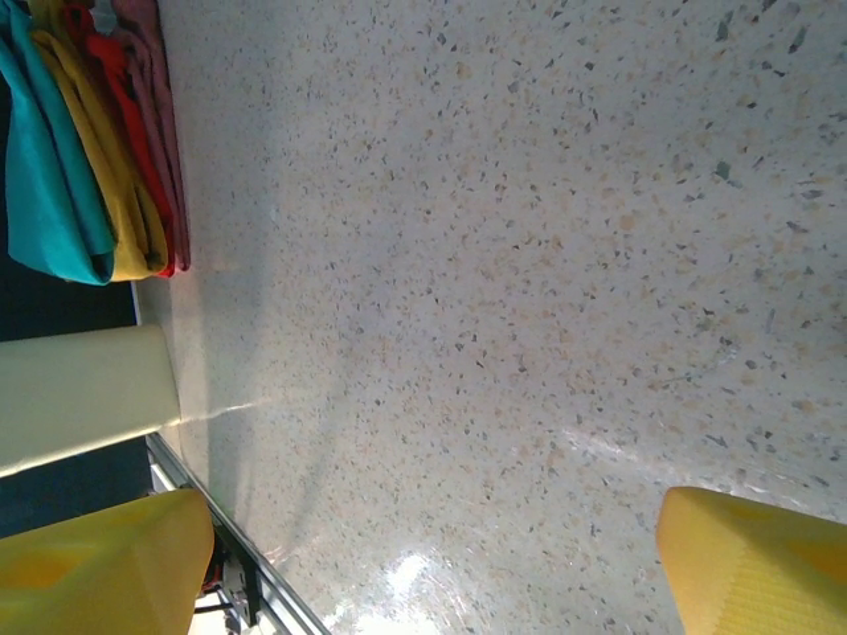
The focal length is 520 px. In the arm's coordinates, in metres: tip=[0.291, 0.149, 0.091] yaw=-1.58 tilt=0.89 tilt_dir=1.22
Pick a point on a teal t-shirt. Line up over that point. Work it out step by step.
Teal t-shirt: pixel (46, 172)
Where the gripper would land: (654, 406)
Offset right in the image ≈ -0.421 m
Offset up in the image ≈ 0.093 m
Image right, in the arm's axes = (cos(yaw), sin(yaw)) = (cos(-1.58), sin(-1.58)) = (-0.009, -1.000)
Image up, in the arm's axes = (-sin(yaw), cos(yaw)) = (1.000, -0.009)
Move = offset right × image right + offset up × image up = -0.421 × (-0.009, -1.000) + 0.093 × (1.000, -0.009) = (0.097, 0.420) m
Target = tip + move = (0.291, 0.149) + (0.097, 0.420) = (0.388, 0.569) m
Distance to move = √(0.097² + 0.420²) = 0.431 m
Lined up already (within 0.02 m)? 0.431 ≥ 0.02, so no
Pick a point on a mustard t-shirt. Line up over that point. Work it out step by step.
Mustard t-shirt: pixel (113, 172)
Where the gripper would land: (654, 406)
Offset right in the image ≈ -0.415 m
Offset up in the image ≈ 0.094 m
Image right, in the arm's axes = (cos(yaw), sin(yaw)) = (cos(-1.58), sin(-1.58)) = (-0.009, -1.000)
Image up, in the arm's axes = (-sin(yaw), cos(yaw)) = (1.000, -0.009)
Move = offset right × image right + offset up × image up = -0.415 × (-0.009, -1.000) + 0.094 × (1.000, -0.009) = (0.098, 0.414) m
Target = tip + move = (0.291, 0.149) + (0.098, 0.414) = (0.389, 0.563) m
Distance to move = √(0.098² + 0.414²) = 0.425 m
Lined up already (within 0.02 m)? 0.425 ≥ 0.02, so no
